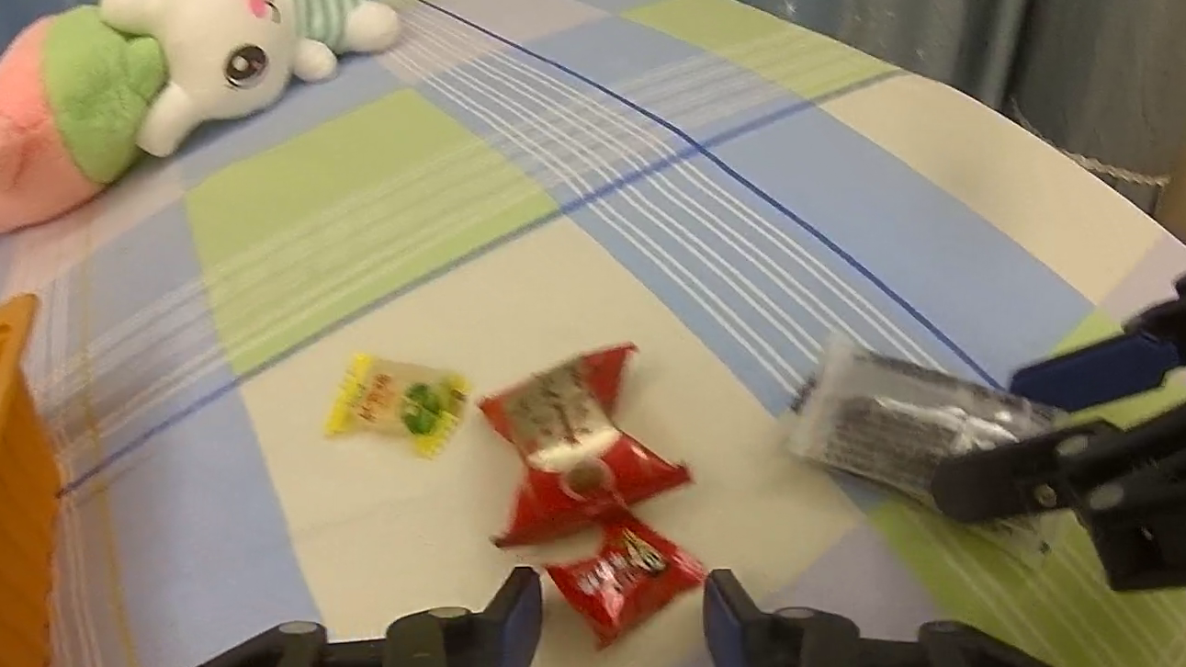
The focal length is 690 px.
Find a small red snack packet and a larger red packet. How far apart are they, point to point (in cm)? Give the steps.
Small red snack packet: pixel (626, 572), depth ≈ 16.4 cm
Larger red packet: pixel (578, 450), depth ≈ 16.9 cm
Difference across the image ≈ 3.2 cm
Depth difference = 16.9 − 16.4 = 0.5 cm
Straight-line distance = √(difference across the image² + depth difference²) = √(3.2² + 0.5²) = 3.2 cm
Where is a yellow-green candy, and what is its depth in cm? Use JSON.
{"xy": [399, 405], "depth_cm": 21.0}
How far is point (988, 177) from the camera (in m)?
0.279
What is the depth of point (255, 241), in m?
0.281
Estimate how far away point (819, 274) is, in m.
0.244
